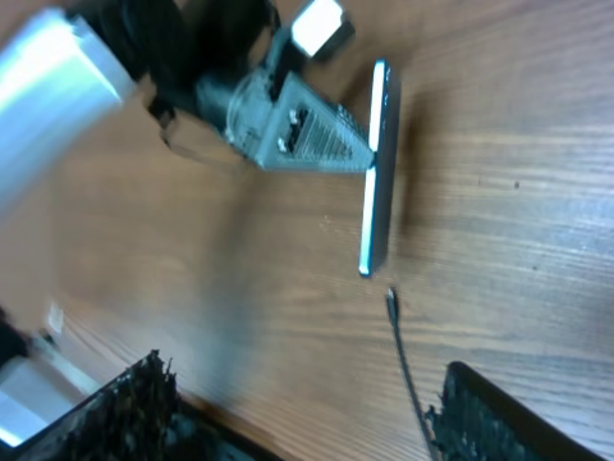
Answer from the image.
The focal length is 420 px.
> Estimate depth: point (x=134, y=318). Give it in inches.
~28.6 in
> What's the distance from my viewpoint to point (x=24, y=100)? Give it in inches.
~10.6 in
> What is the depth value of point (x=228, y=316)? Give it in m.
~0.561 m
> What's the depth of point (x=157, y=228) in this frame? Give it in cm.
~68.1 cm
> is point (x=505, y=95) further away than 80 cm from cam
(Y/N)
N
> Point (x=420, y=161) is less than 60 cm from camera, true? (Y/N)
Y
